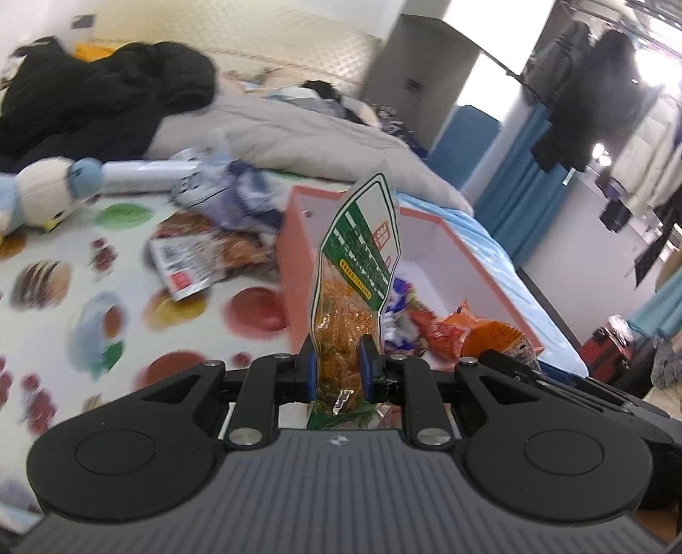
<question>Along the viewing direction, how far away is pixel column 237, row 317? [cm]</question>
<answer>About 40.2 cm.</answer>
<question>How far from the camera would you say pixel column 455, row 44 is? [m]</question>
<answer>About 1.615 m.</answer>
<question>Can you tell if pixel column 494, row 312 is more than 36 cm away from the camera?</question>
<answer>Yes.</answer>
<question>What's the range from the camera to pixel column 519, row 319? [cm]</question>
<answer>About 41.2 cm.</answer>
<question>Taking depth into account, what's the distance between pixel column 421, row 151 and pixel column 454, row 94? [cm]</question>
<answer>About 45.3 cm.</answer>
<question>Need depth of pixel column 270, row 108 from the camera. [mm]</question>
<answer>About 902 mm.</answer>
